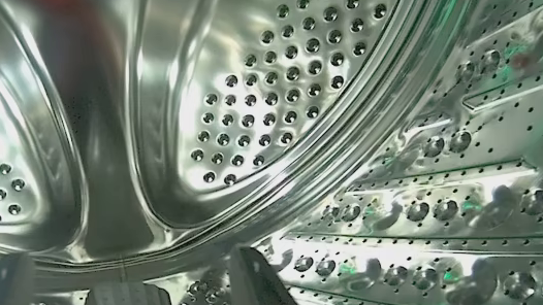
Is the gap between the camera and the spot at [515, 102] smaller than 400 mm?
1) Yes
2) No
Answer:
1)
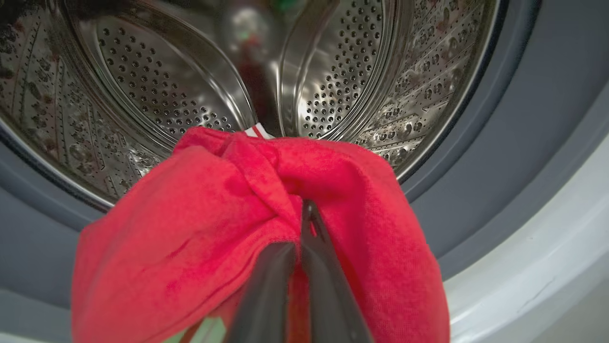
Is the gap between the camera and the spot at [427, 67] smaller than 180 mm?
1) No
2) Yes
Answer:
1)
